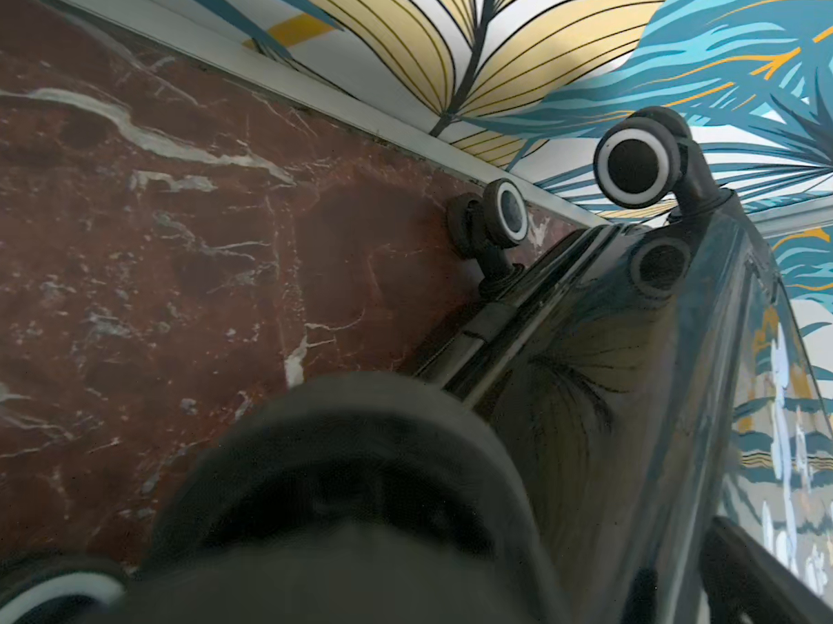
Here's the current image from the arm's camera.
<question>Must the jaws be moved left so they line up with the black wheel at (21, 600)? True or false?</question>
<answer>true</answer>
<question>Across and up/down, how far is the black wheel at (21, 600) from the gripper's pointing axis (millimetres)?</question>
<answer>143 millimetres left and 61 millimetres down</answer>
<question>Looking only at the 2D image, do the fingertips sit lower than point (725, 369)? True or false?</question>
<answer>true</answer>
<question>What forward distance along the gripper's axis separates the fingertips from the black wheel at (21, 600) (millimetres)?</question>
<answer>about 23 millimetres</answer>
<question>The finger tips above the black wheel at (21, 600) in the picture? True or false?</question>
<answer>true</answer>
